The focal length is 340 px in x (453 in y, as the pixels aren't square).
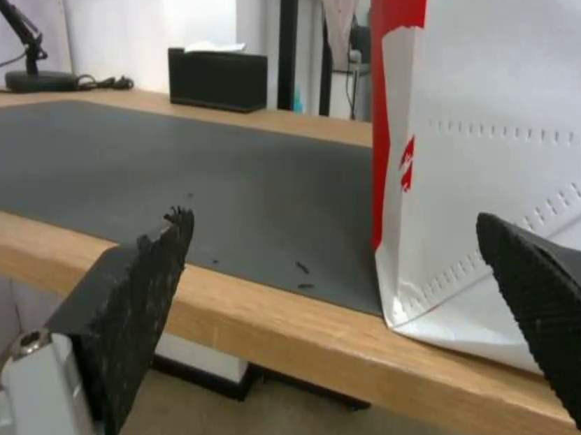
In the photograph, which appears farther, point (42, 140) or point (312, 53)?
point (312, 53)

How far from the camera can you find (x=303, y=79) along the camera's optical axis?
143.3 cm

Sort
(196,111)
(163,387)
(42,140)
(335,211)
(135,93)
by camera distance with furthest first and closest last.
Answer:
(163,387) > (135,93) > (196,111) > (42,140) > (335,211)

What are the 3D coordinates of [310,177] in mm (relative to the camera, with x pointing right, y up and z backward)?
(27, 39, -453)

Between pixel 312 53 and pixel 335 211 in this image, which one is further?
pixel 312 53

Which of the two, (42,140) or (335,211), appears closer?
(335,211)

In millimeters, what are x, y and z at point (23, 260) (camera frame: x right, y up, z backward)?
(-230, -28, -305)

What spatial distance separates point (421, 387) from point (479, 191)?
0.316 feet

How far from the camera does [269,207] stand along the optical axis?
37.3 cm

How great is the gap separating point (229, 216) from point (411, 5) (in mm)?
228

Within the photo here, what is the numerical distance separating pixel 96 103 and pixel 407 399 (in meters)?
0.81

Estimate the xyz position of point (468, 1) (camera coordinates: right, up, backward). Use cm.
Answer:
(8.7, 7.9, -16.2)

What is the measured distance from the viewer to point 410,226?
0.667ft

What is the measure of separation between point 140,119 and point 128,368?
66.3cm

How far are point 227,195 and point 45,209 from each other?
17.6 centimetres

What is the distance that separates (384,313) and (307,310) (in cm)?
5.4

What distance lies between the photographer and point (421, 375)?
20.4 centimetres

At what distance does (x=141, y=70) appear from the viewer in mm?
1006

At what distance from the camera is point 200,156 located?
1.630ft

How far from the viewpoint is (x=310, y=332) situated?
229 millimetres

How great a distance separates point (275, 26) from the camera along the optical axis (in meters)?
1.13

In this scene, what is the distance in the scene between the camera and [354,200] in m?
0.40

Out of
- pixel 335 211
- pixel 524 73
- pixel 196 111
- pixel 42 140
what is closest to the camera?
pixel 524 73
